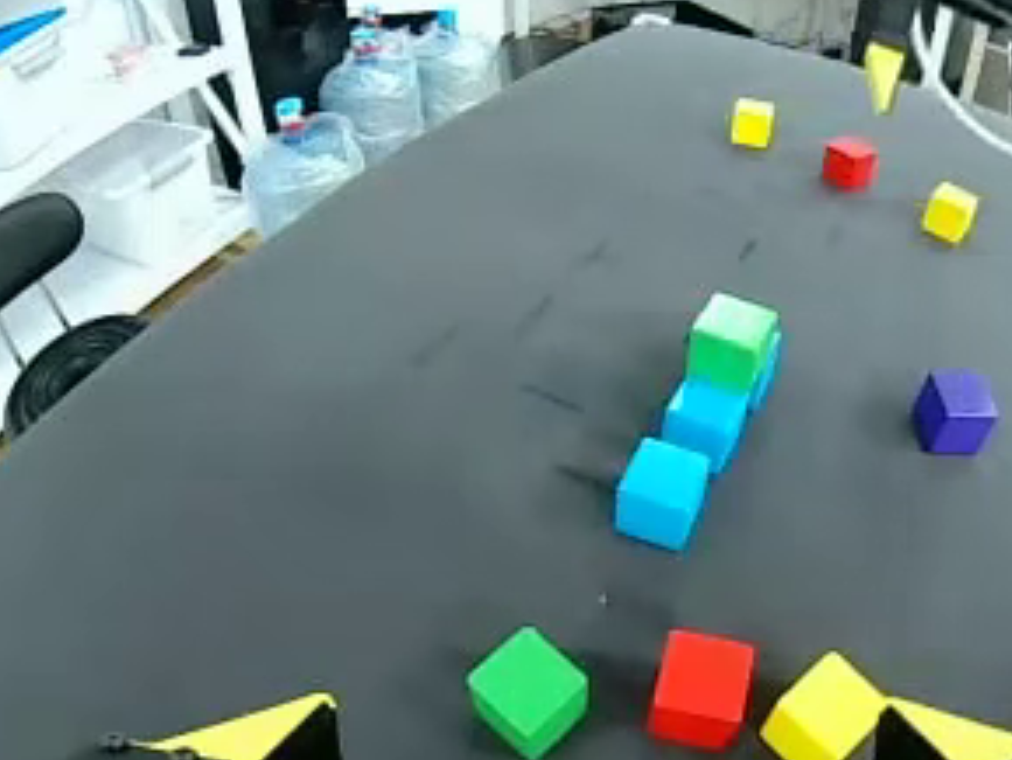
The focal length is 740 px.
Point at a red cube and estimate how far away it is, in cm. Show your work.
Location: (705, 670)
Edges: (656, 679), (745, 702)
Apparent size = sqrt((745 - 656)**2 + (702 - 679)**2) = 92 px
Actual size ~ 3.1 cm
Depth = focal length * actual size / apparent size = 740 * 3.1 / 92 = 24.9 cm
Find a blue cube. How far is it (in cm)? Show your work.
Location: (660, 492)
Edges: (644, 541), (676, 445)
Apparent size = sqrt((676 - 644)**2 + (541 - 445)**2) = 101 px
Actual size ~ 4.2 cm
Depth = focal length * actual size / apparent size = 740 * 4.2 / 101 = 30.8 cm
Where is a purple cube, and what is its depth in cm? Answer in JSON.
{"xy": [957, 408], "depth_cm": 32.6}
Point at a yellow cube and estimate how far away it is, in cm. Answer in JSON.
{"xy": [824, 719], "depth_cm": 22.5}
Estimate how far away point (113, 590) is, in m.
0.277
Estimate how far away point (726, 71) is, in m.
0.696
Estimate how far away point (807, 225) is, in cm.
48.7
